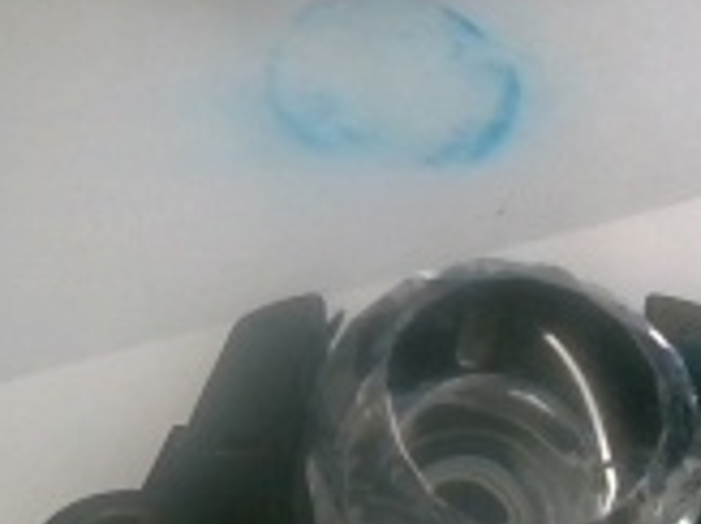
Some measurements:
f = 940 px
Is the surface at (397,96) or the surface at (574,324) the nearer one?
=> The surface at (574,324)
Estimate the camera's range to the surface at (311,19).
=> Roughly 191 millimeters
Depth reading at the surface at (311,221)?
=> Roughly 165 millimeters
How far away from the viewer does the surface at (83,79) sit?
=> Roughly 182 millimeters
What's the depth to the surface at (380,156)?
=> Roughly 173 millimeters
At what distance from the camera does the surface at (260,478) appear?
=> Roughly 76 millimeters
Determine the distance from the surface at (380,156) to the surface at (260,478).
=> Roughly 105 millimeters
